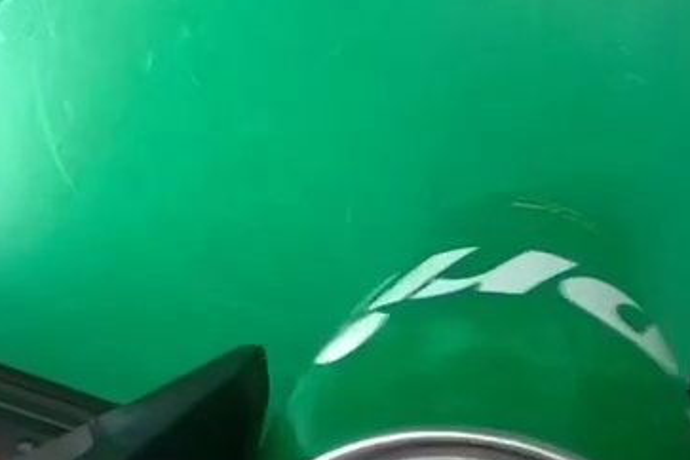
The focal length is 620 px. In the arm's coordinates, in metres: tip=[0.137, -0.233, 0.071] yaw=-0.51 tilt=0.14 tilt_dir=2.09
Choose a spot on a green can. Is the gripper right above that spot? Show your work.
Green can: pixel (476, 329)
Spot straight below the gripper: (482, 373)
Offset right in the picture: about 0.000 m
Offset up in the picture: about 0.023 m
Picture right, in the arm's axes = (cos(yaw), sin(yaw)) = (cos(-0.51), sin(-0.51)) = (0.873, -0.488)
Picture up, in the arm's axes = (-sin(yaw), cos(yaw)) = (0.488, 0.873)
Move = offset right * picture right + offset up * picture up = 0.000 * (0.873, -0.488) + 0.023 * (0.488, 0.873) = (0.011, 0.020) m
New position = tip + move = (0.137, -0.233) + (0.011, 0.020) = (0.148, -0.213) m
Distance to move = sqrt(0.011^2 + 0.020^2) = 0.023 m
Lined up (within 0.02 m)? 0.023 >= 0.02, so no
